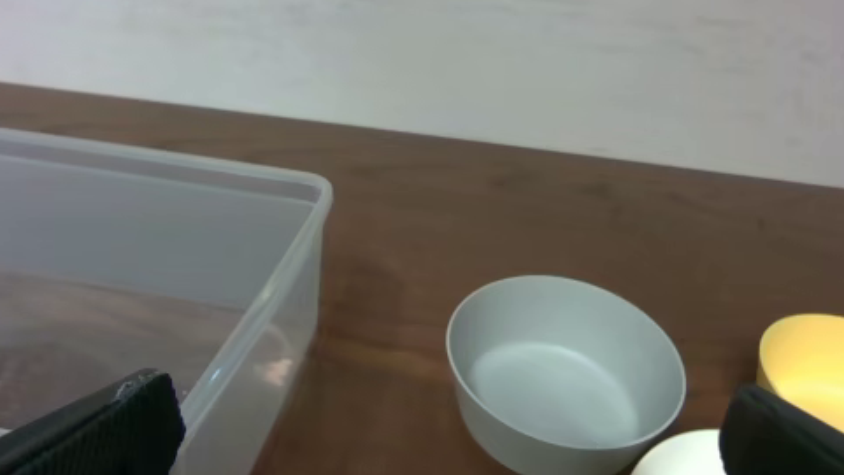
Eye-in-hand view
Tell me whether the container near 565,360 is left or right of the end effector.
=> It's right for the container near 565,360.
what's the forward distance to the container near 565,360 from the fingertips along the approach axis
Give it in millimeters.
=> 205 mm ahead.
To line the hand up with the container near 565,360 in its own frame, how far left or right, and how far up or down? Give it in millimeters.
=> Shift 73 mm to the right and 150 mm down.
